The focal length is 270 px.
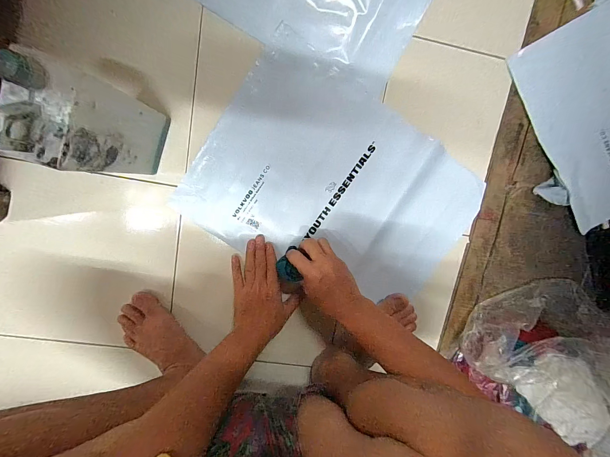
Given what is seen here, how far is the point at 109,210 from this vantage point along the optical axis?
611 mm

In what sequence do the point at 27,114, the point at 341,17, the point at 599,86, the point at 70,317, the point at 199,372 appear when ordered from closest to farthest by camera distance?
1. the point at 27,114
2. the point at 199,372
3. the point at 341,17
4. the point at 599,86
5. the point at 70,317

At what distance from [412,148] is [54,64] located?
460 mm

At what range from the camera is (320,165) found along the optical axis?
46.0cm

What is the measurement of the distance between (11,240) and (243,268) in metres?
0.415

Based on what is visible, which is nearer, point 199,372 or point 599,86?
point 199,372

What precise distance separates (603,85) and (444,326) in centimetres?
50.5

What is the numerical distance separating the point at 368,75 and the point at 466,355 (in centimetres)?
53.3

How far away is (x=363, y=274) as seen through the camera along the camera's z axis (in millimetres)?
485

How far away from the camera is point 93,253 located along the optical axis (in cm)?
60.7

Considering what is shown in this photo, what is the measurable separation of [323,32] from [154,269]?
2.183 feet

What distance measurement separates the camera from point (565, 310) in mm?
492

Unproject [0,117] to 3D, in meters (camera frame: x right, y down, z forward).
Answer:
(-0.238, -0.087, 0.209)

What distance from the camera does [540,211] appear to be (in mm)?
486

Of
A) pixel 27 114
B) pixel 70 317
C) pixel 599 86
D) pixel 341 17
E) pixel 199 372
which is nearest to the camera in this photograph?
pixel 27 114

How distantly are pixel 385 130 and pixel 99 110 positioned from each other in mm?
394

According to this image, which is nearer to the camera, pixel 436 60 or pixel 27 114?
pixel 27 114

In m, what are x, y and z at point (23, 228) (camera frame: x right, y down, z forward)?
(-0.507, 0.000, 0.483)

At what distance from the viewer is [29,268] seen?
512 millimetres

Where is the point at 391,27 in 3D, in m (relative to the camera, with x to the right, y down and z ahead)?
(0.139, -0.324, 0.431)

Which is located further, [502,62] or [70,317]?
[70,317]

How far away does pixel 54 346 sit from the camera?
57.2cm

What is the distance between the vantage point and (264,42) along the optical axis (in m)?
0.418
